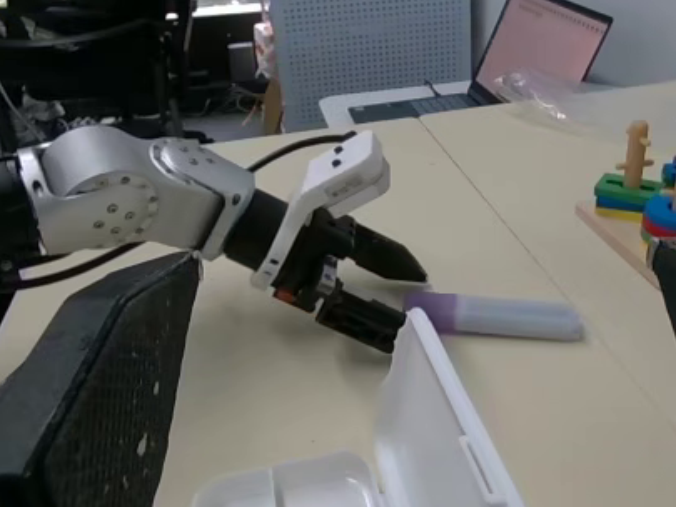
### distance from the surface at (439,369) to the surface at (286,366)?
~19.3 cm

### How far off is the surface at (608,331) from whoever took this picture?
It's about 46.7 cm away.

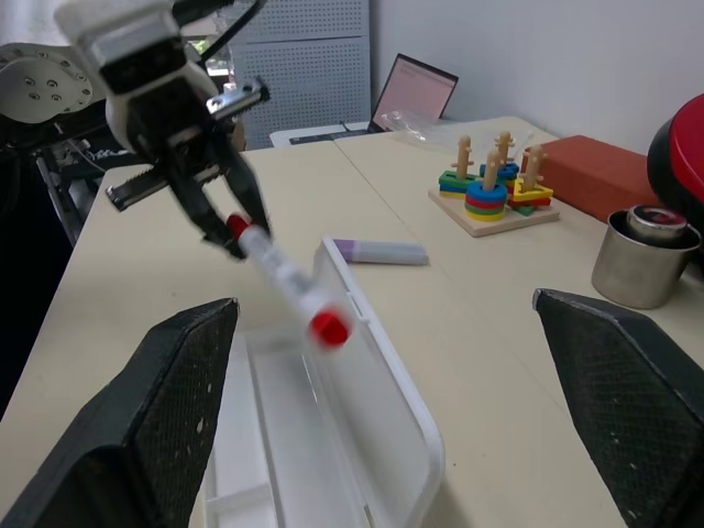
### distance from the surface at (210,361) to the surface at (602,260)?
~49.9 cm

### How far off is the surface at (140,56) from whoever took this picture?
It's about 19.4 cm away.

